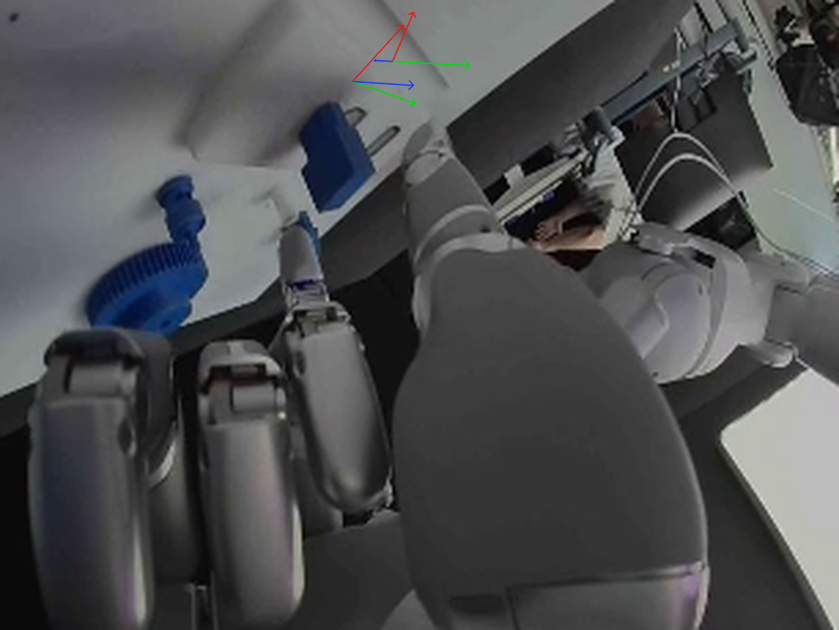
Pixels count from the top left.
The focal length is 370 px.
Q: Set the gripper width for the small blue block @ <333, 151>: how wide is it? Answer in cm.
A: Something like 2.1 cm.
